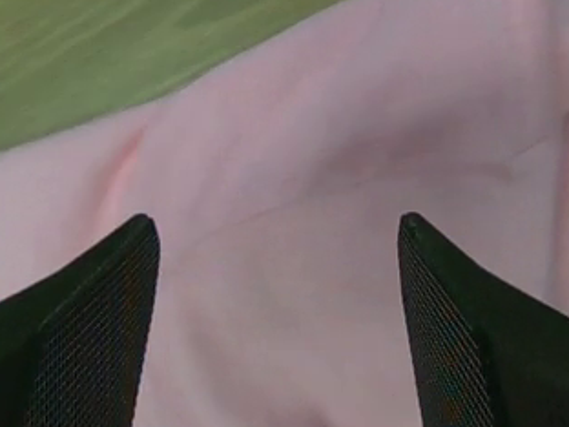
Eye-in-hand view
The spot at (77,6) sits 0.23 m from the camera.
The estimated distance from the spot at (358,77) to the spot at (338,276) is 0.06 m.
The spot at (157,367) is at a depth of 0.24 m.
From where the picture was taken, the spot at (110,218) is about 0.24 m away.
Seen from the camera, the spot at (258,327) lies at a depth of 0.23 m.
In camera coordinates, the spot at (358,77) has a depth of 0.21 m.
